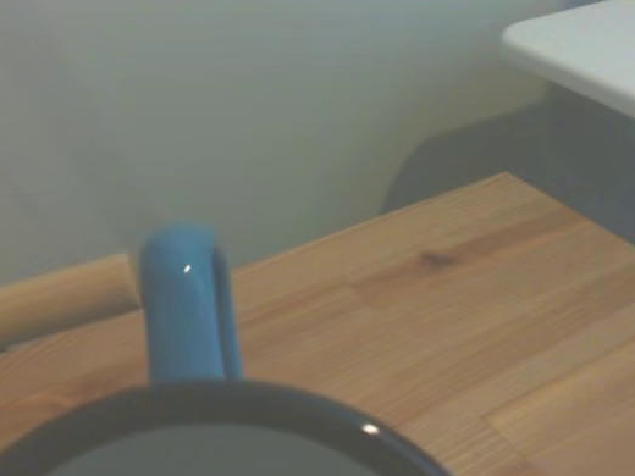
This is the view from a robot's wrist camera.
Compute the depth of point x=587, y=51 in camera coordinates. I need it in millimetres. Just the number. 741
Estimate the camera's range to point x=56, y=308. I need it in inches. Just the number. 4.6
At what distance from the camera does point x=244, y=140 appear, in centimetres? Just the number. 79.4
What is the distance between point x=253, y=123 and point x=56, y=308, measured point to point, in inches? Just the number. 26.9
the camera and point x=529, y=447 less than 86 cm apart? Yes
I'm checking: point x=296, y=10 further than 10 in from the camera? Yes
